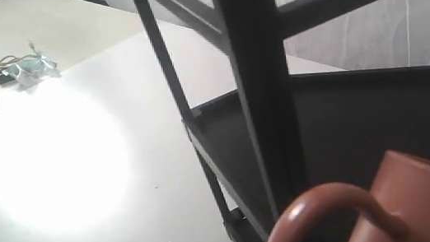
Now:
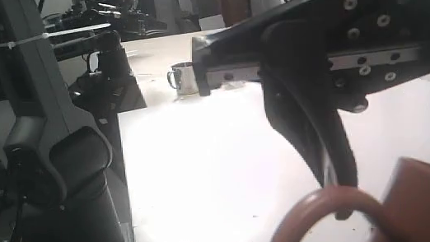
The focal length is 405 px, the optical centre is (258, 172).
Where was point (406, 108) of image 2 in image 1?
[206, 81]
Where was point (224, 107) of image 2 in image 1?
[17, 119]
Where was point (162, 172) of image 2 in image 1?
out of view
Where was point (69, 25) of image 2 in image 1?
out of view
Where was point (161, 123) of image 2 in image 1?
out of view
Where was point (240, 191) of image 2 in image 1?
[36, 239]
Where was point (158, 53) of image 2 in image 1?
out of view
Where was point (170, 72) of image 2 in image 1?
out of view
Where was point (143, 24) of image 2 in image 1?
out of view
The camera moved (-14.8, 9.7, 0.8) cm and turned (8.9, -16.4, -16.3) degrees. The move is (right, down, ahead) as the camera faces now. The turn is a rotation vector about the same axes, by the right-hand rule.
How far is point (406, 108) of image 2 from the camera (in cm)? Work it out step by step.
Match in image 1: (206, 81)
Lens distortion: small
With the camera's turn undone = (206, 81) rotated by (-8.9, 16.4, 16.3) degrees = (340, 150)
Parallax in x = 340 - 406 = -66 px
Pixels from centre = 340 - 258 = 82 px
Depth = (focal length · move right - pixels from centre · move ahead) / parallax = (405 · (-14.8) - 82 · 0.8) / (-66) = (-5994 - 65.6) / (-66) = -6059.6 / (-66) = 91.8 cm
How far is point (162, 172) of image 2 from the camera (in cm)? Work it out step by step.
Match in image 1: out of view, so can't triangulate
Estimated depth ≈ 75.5 cm
